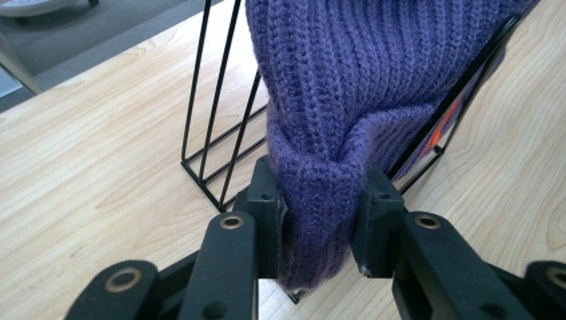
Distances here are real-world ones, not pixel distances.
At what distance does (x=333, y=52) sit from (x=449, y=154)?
25.0 cm

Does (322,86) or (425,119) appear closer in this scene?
(322,86)

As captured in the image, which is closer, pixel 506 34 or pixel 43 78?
pixel 506 34

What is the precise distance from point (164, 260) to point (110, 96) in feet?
0.675

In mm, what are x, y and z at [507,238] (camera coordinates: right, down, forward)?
(179, 62, 229)

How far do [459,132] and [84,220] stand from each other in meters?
0.356

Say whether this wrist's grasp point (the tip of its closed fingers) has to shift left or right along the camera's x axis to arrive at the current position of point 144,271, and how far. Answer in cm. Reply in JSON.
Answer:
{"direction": "left", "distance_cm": 3.6}

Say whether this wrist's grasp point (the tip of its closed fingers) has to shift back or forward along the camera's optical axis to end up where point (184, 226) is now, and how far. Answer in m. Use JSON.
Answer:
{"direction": "forward", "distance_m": 0.130}

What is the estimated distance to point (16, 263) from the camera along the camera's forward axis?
0.758 ft

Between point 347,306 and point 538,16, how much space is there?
0.443 m

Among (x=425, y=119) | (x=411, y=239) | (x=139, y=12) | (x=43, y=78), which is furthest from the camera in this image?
(x=139, y=12)

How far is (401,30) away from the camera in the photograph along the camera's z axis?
0.077 meters

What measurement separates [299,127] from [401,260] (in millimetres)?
39

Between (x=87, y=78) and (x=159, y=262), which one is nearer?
(x=159, y=262)

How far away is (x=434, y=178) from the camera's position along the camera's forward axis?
25.9 centimetres

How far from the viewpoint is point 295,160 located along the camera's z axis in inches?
2.88

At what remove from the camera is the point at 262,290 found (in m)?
0.216

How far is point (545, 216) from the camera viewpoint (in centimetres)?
23.7

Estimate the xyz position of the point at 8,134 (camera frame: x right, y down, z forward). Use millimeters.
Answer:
(-287, -27, 301)

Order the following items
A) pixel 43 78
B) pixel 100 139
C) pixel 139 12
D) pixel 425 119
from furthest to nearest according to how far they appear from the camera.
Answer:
pixel 139 12
pixel 43 78
pixel 100 139
pixel 425 119

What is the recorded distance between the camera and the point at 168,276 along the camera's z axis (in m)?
0.061

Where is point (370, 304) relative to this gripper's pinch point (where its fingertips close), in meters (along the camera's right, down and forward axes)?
(0.053, 0.097, 0.095)

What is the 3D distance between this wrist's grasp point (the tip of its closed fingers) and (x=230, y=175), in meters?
0.120

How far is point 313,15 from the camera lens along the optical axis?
66 millimetres

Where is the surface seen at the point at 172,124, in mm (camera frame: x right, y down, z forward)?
(-115, -37, 300)

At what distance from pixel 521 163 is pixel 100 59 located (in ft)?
4.775

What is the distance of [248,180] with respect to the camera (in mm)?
262
